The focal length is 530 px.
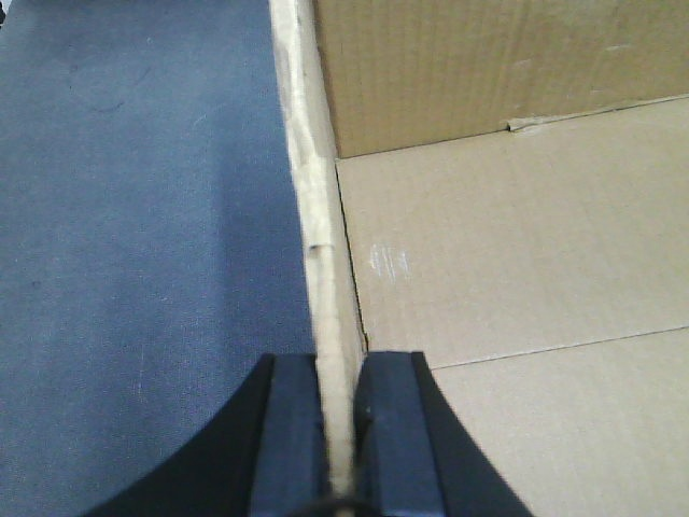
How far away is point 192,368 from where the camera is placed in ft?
1.512

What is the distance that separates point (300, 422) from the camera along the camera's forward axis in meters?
0.084

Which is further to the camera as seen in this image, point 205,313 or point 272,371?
point 205,313

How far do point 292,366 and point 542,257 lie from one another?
0.789ft

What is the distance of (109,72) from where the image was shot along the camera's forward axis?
0.650m

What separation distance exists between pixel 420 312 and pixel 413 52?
0.449 ft

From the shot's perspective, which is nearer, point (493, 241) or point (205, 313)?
point (493, 241)

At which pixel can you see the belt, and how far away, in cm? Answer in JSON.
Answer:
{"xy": [139, 214], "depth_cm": 55.6}

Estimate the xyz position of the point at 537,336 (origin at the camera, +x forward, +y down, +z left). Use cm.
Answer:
(28.3, 5.4, -10.9)

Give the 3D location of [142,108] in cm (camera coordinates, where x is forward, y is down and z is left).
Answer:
(61.7, -14.5, 21.7)

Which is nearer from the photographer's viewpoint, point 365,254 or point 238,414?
point 238,414

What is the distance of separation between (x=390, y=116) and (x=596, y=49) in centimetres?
11.6

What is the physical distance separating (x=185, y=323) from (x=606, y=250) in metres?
0.338

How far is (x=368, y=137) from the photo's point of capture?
32.6cm

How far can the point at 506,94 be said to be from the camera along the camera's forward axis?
1.025ft

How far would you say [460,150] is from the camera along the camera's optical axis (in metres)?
0.340

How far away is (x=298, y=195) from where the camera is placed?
10.2 centimetres

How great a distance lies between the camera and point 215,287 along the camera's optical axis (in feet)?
1.626
